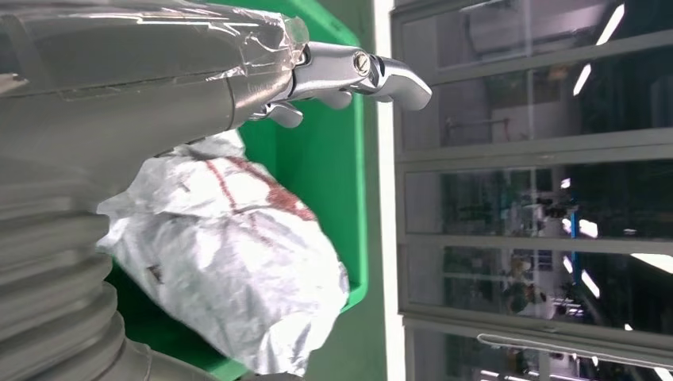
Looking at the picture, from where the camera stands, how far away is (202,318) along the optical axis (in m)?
0.205

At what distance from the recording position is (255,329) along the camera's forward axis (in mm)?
204
